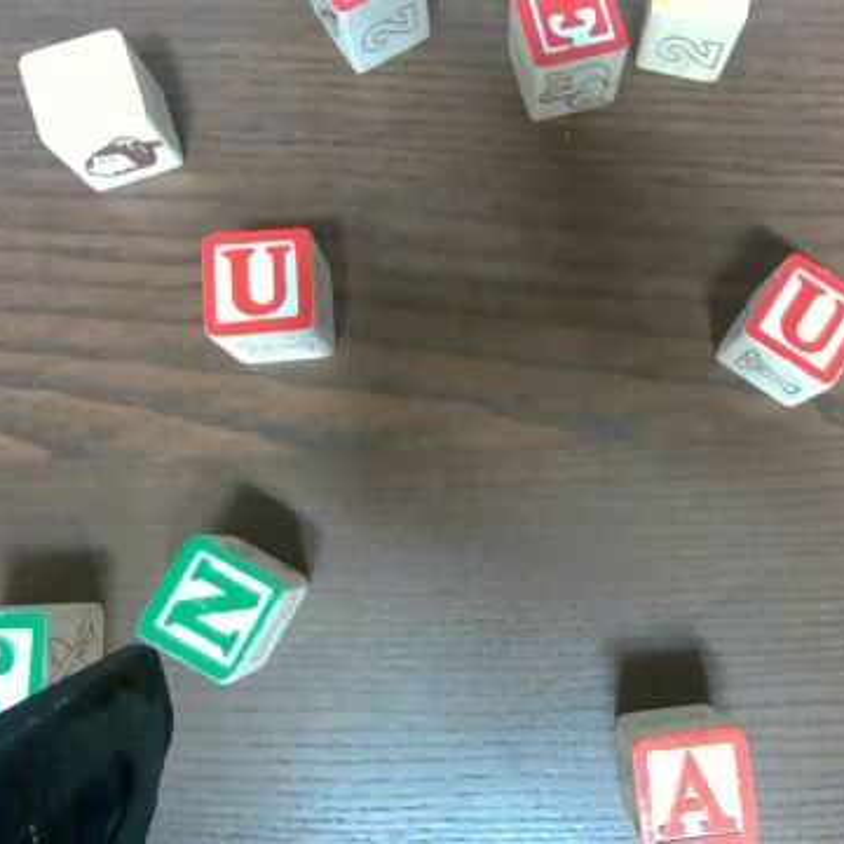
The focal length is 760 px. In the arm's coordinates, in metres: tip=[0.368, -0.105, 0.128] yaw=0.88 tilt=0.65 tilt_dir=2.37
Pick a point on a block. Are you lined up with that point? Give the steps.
Block: pixel (690, 781)
Where the gripper would land if lowered vertically: (493, 623)
Gap right in the image ≈ 0.050 m
Gap up in the image ≈ -0.037 m
Image right, in the arm's axes = (cos(yaw), sin(yaw)) = (cos(0.88), sin(0.88)) = (0.637, 0.771)
Image up, in the arm's axes = (-sin(yaw), cos(yaw)) = (-0.771, 0.637)
Move = gap right * image right + gap up * image up = 0.050 * (0.637, 0.771) + (-0.037) * (-0.771, 0.637) = (0.060, 0.015) m
Goal = tip + move = (0.368, -0.105) + (0.060, 0.015) = (0.428, -0.090) m
Length of the move = sqrt(0.060^2 + 0.015^2) = 0.062 m
Lined up (within 0.02 m)? 0.062 >= 0.02, so no
